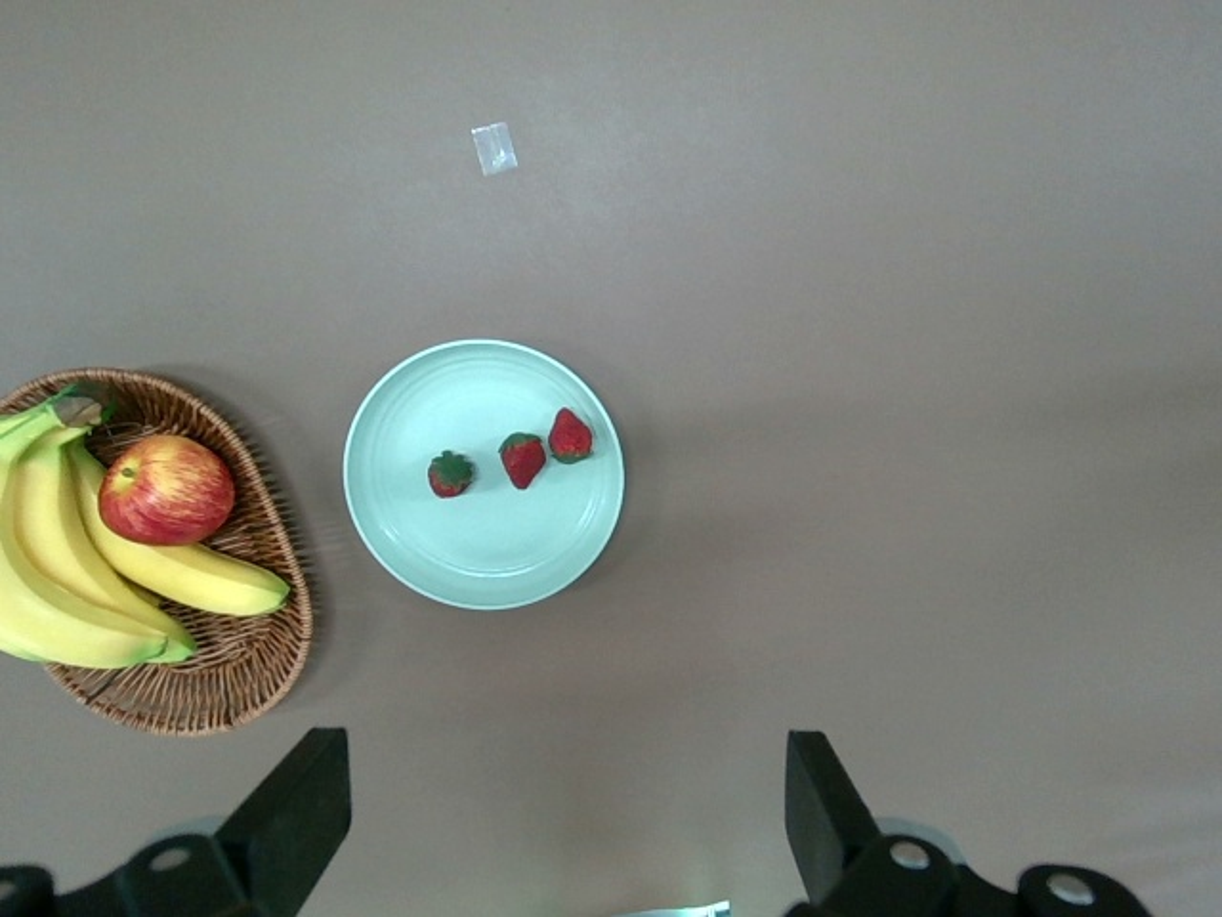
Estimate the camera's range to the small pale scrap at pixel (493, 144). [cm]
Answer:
Depth: 49.4 cm.
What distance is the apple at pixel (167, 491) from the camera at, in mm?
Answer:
Its depth is about 464 mm.
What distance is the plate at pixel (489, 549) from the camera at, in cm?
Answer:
Its depth is about 55.5 cm.
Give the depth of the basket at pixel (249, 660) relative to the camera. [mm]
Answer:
I'd estimate 560 mm.
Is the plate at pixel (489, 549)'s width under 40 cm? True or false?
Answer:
true
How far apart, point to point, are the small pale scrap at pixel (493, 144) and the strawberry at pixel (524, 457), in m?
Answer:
My estimate is 0.211 m.
